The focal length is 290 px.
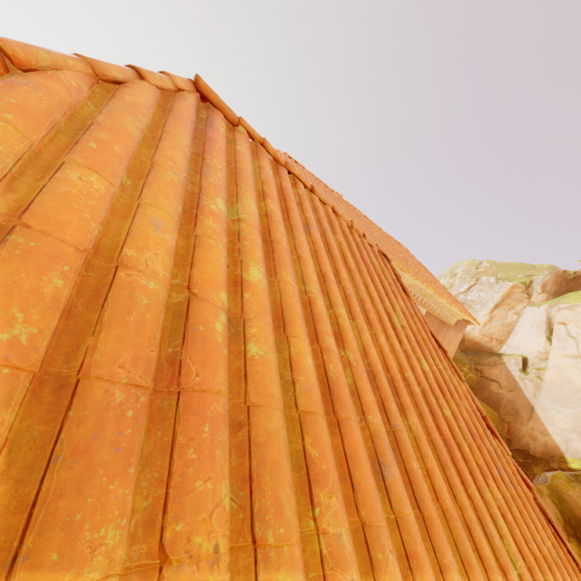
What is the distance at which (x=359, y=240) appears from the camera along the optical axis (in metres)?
3.76

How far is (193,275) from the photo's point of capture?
1.19 metres

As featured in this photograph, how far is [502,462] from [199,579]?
3.39 m

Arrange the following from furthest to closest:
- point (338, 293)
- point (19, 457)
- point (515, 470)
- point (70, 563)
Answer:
point (515, 470), point (338, 293), point (19, 457), point (70, 563)

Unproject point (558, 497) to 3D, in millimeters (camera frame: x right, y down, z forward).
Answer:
(7330, 5668, 7938)

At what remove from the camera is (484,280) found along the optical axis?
786 inches

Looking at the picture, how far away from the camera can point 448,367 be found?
353 cm

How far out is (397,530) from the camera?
1.24m

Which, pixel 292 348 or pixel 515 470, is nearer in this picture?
pixel 292 348

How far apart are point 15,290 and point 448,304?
40.4 feet

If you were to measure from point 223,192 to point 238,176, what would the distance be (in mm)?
378

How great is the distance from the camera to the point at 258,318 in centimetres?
131

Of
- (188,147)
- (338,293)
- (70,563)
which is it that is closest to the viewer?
(70,563)

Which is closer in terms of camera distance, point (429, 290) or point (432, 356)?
point (432, 356)

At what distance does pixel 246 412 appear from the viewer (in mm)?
1017

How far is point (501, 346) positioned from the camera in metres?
17.3

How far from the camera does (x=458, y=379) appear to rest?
3.45m

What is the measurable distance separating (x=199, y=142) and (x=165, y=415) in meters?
1.84

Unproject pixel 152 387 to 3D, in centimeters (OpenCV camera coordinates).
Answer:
(-40, 28, 84)

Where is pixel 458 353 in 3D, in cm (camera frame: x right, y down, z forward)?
(988, 370, 1705)

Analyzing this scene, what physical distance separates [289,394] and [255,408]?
0.25m

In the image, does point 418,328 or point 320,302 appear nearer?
point 320,302

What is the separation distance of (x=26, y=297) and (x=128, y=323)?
235mm
